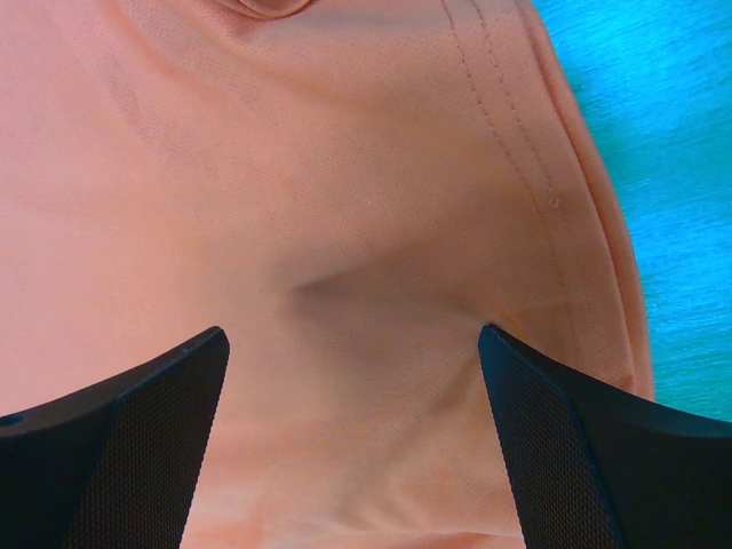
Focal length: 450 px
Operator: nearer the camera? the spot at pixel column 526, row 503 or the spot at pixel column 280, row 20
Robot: The spot at pixel column 526, row 503.
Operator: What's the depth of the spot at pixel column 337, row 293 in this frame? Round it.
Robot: ~16 cm.
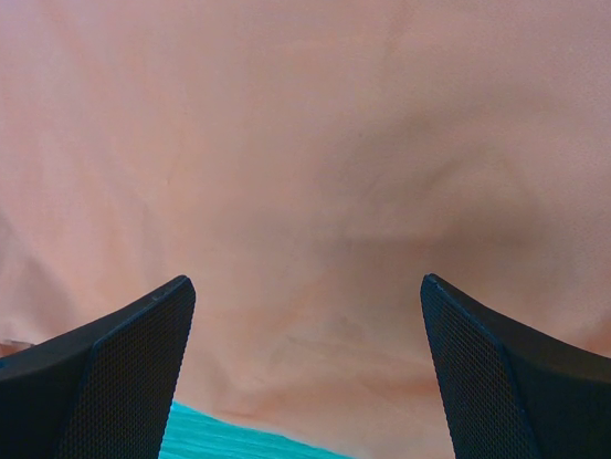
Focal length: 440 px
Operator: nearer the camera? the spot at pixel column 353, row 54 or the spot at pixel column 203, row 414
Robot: The spot at pixel column 353, row 54.
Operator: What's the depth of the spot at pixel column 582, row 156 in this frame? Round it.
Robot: ~16 cm.
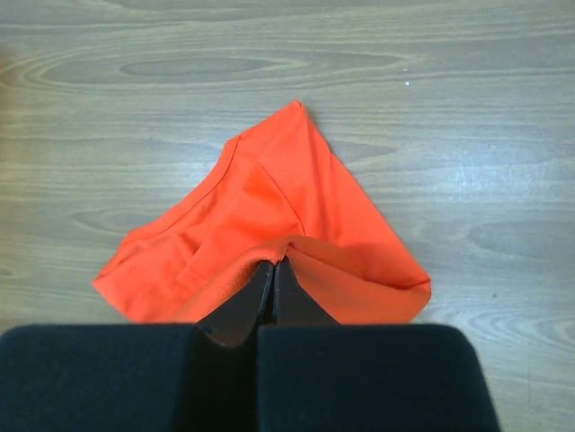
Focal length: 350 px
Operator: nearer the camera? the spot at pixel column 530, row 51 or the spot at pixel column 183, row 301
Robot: The spot at pixel column 530, row 51.
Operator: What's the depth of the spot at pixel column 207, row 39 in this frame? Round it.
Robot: ~32 cm.
